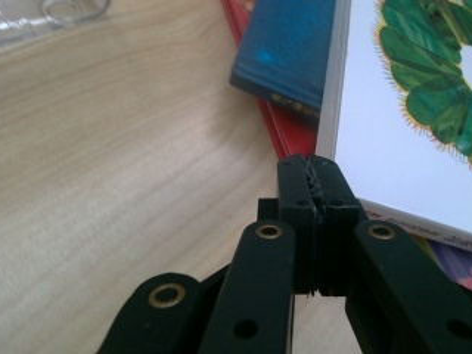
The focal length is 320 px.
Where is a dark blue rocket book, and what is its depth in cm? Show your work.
Location: (288, 52)
Endpoints: (239, 48), (327, 60)
Size in pixels = sqrt((327 - 239)^2 + (60 - 48)^2) = 89 px
Physical size: about 3.9 cm
Depth = focal length * physical size / size in pixels = 320 * 3.9 / 89 = 14.0 cm
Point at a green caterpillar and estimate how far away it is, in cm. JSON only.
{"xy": [440, 133], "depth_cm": 13.0}
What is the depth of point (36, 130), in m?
0.119
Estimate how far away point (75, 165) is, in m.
0.120
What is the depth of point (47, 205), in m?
0.112
